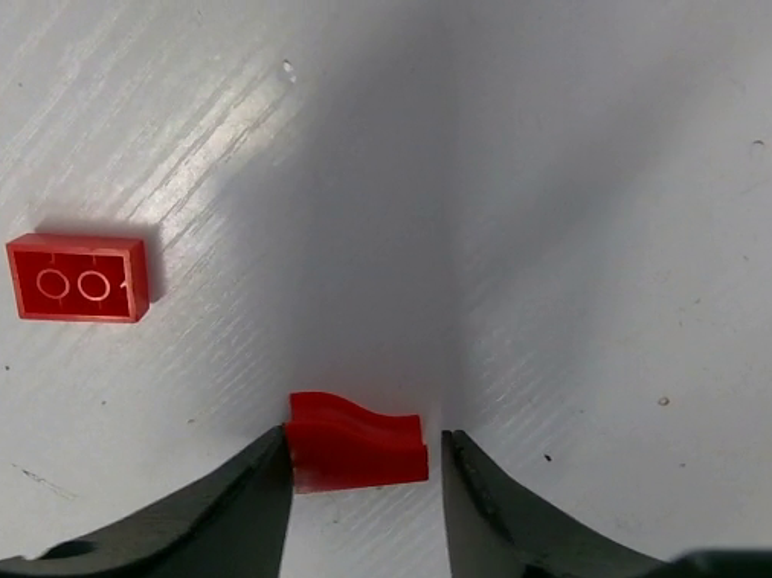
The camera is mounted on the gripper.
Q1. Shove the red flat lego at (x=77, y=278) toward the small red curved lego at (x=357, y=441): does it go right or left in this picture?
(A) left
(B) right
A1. B

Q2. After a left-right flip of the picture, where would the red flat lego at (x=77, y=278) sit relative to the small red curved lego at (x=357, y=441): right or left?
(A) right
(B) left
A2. A

